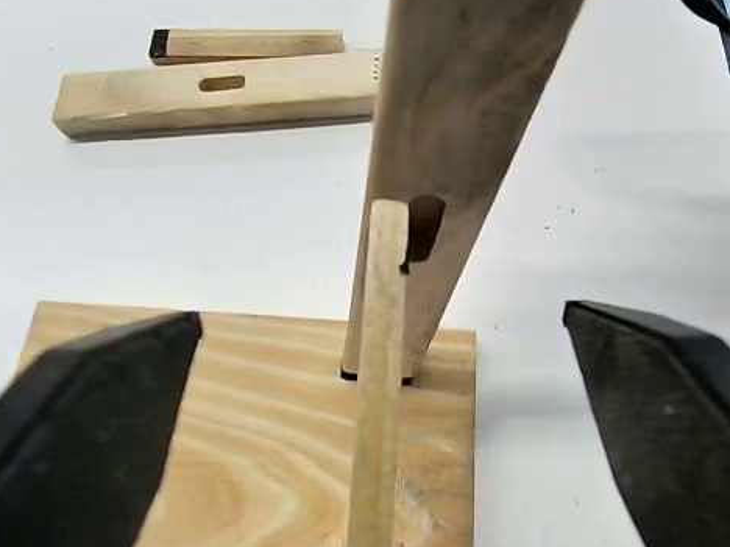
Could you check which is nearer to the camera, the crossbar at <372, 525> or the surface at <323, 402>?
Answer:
The crossbar at <372, 525>
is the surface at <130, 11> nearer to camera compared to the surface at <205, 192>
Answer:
No
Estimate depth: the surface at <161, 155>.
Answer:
Approx. 308 mm
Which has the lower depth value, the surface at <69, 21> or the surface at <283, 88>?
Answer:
The surface at <283, 88>
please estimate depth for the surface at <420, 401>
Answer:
Approx. 231 mm
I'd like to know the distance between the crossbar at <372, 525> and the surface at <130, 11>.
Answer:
Approx. 402 mm
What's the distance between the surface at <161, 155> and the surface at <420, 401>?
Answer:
Approx. 227 mm
